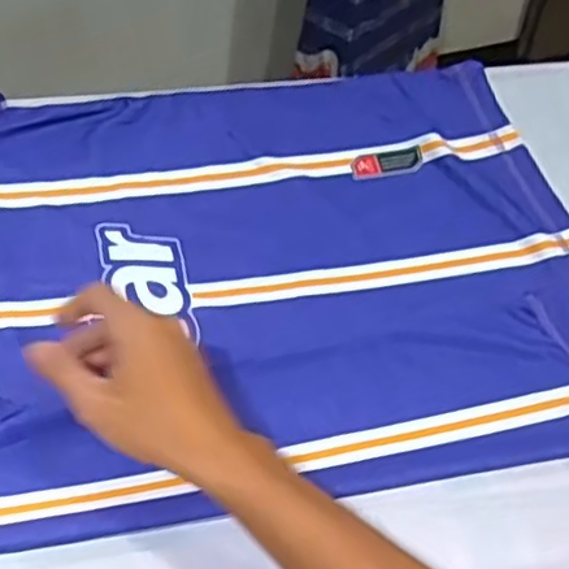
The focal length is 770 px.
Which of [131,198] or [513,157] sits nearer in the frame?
[131,198]

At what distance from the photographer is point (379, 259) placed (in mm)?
623

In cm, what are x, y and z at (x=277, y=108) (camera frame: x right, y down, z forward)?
(-1.0, -14.7, 67.9)

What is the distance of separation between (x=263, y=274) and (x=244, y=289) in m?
0.020

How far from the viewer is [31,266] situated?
22.79 inches

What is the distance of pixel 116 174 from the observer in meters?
0.632

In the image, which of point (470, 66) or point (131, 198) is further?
point (470, 66)

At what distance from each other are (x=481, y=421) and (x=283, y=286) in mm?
172

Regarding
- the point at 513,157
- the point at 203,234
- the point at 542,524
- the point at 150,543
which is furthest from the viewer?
the point at 513,157

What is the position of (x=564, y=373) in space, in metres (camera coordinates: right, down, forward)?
(0.199, 0.067, 0.591)

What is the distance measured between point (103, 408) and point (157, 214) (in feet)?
0.717

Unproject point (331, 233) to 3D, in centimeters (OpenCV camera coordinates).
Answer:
(3.4, -3.9, 62.6)

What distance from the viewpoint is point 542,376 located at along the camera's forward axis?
58.9 centimetres

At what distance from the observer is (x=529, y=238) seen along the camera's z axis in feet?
2.120

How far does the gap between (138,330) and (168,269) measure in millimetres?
155

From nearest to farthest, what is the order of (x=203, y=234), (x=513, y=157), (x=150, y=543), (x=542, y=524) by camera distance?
1. (x=150, y=543)
2. (x=542, y=524)
3. (x=203, y=234)
4. (x=513, y=157)

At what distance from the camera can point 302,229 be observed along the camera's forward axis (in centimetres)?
62.2

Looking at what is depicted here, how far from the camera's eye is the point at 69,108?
630 millimetres

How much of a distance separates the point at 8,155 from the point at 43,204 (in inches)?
2.05

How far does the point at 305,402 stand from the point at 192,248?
0.483 ft

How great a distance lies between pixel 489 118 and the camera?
70.0 cm

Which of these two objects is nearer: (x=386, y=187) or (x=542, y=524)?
(x=542, y=524)

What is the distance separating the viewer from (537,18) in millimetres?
2078
